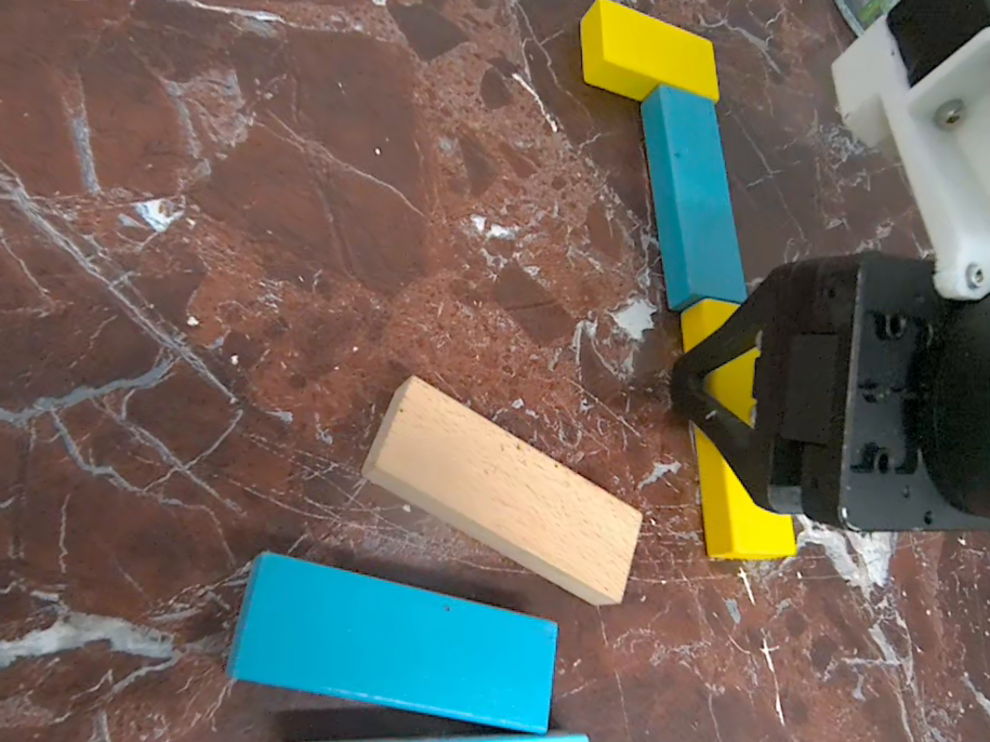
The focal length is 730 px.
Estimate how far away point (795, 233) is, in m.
0.34
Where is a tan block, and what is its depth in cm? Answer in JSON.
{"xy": [505, 488], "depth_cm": 22.3}
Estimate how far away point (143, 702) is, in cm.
18.2
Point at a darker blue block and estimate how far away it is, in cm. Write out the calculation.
Position in the image: (394, 644)
Opposite edges: (241, 614), (553, 674)
Apparent span = sqrt((553 - 241)^2 + (674 - 614)^2) = 318 px
True span ≈ 9.0 cm
Depth = focal length * true span / apparent span = 730 * 9.0 / 318 = 20.7 cm
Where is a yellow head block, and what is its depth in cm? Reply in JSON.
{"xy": [649, 45], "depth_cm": 30.6}
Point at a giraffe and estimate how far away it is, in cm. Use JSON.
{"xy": [688, 197], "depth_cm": 29.2}
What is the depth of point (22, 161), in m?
0.20
